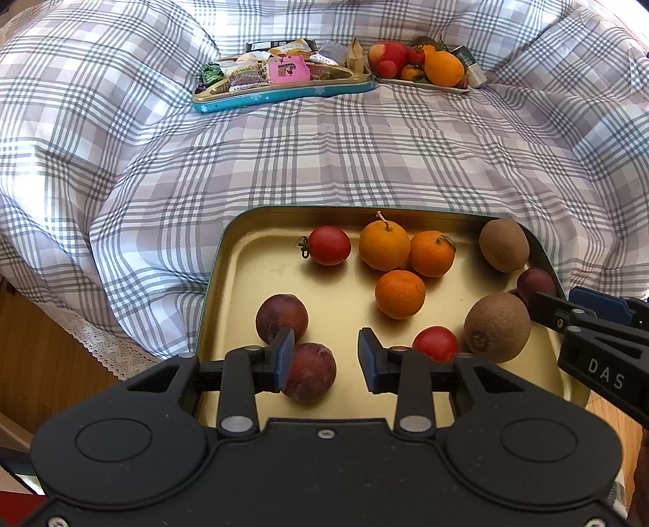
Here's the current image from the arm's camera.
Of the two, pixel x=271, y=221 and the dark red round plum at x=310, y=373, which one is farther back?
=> pixel x=271, y=221
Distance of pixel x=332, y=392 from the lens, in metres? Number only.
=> 0.215
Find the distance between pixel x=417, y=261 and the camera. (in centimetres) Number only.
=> 25.6
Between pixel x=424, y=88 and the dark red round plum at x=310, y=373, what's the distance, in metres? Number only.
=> 0.505
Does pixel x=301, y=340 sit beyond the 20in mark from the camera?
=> no
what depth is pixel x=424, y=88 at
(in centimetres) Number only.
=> 45.5
